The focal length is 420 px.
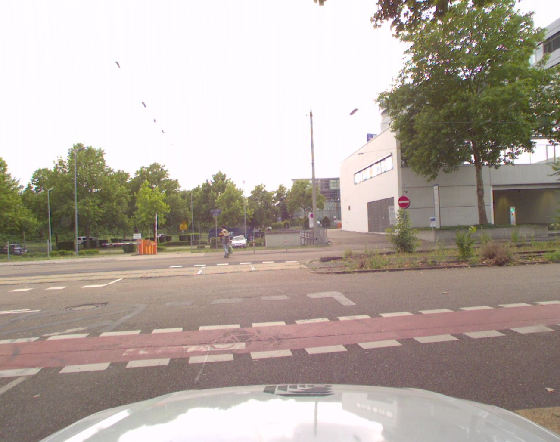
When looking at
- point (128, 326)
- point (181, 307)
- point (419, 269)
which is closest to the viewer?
point (128, 326)

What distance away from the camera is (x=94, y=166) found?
69526mm

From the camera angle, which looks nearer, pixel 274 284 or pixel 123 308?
pixel 123 308

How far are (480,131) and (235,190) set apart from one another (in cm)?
4471

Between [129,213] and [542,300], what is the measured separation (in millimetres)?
79049

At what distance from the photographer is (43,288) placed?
1281 centimetres

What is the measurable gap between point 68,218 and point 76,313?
63001mm

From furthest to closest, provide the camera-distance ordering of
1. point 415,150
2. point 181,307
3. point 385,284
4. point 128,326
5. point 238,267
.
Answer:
point 415,150
point 238,267
point 385,284
point 181,307
point 128,326

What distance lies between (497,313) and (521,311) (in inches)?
14.6

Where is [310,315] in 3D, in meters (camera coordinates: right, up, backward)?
(0.53, -1.59, -7.09)

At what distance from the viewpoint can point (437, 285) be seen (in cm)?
975

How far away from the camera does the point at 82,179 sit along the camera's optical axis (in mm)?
69699

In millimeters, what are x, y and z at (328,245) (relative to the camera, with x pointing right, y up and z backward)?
(3595, -1730, -30198)

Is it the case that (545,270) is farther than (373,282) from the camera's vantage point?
Yes

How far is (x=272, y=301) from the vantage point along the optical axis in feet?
27.7

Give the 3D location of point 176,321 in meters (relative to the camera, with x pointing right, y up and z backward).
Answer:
(-1.73, -1.67, -7.06)

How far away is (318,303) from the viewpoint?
26.2 feet

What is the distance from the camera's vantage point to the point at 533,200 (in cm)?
4381

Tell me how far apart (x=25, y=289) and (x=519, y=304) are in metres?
13.1

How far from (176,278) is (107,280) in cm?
255

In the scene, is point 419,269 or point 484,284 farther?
point 419,269

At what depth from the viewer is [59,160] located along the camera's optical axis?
6922 cm

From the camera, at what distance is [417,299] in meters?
8.04
